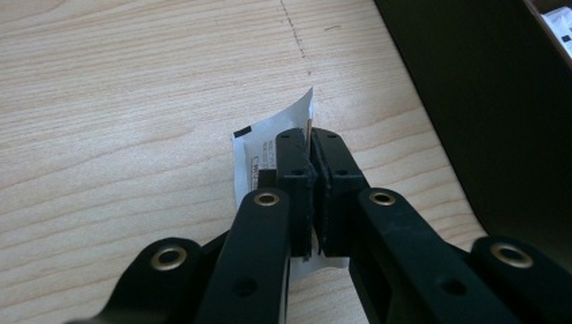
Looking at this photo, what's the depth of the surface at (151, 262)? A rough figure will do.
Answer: Close to 6 cm.
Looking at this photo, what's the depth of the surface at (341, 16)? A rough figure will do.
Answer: Close to 17 cm.
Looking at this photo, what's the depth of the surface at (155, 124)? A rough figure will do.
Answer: Close to 13 cm.
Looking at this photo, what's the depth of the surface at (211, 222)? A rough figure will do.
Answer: Close to 12 cm.
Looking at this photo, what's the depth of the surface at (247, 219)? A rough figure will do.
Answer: Close to 7 cm.
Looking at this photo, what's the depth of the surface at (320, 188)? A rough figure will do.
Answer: Close to 9 cm.
